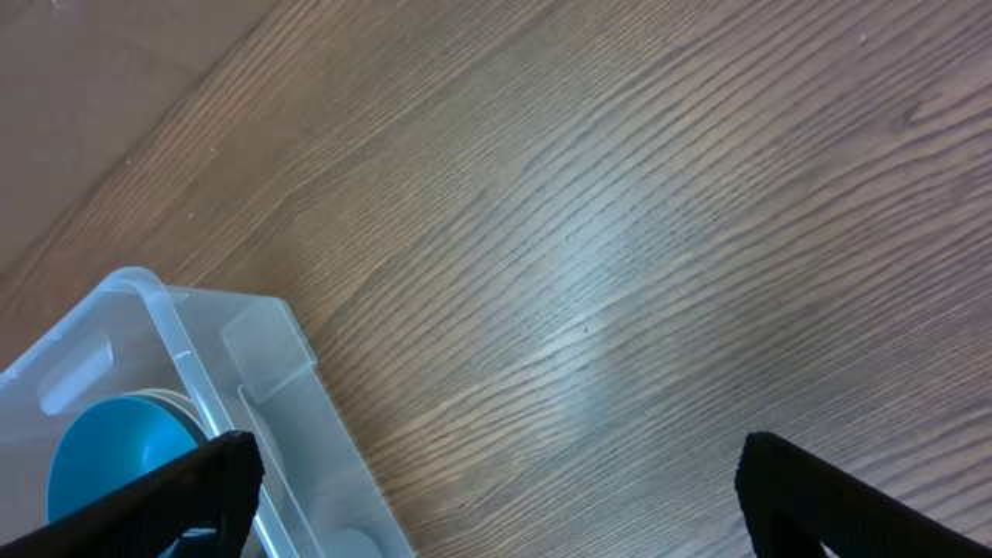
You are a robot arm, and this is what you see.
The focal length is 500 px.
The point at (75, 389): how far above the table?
about 9.8 centimetres
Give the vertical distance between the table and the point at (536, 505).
about 0.0 centimetres
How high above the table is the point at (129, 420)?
about 7.6 centimetres
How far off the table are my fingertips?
about 27.5 centimetres
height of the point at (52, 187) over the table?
about 2.3 centimetres
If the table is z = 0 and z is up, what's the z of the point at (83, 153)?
about 2.6 centimetres
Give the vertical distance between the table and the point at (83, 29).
about 9.3 centimetres
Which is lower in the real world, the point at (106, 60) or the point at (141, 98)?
the point at (141, 98)
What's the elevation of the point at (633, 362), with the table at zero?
about 0.0 centimetres
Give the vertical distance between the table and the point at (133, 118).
about 1.6 centimetres
